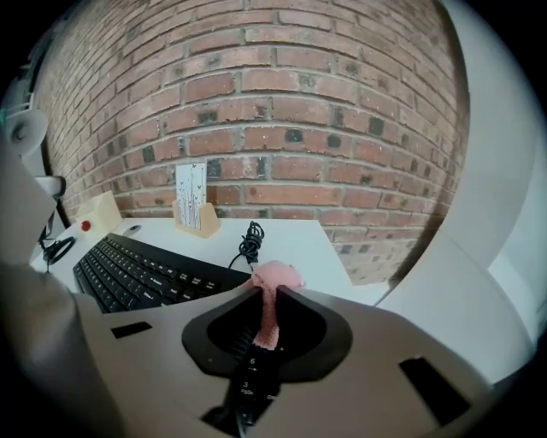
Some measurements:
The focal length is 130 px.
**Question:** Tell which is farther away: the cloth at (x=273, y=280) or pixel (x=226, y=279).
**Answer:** Pixel (x=226, y=279)

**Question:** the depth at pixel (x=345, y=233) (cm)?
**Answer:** ~35.1 cm

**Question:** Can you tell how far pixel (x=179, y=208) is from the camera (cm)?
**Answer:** ~24.4 cm

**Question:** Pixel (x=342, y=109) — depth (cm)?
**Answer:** ~19.3 cm

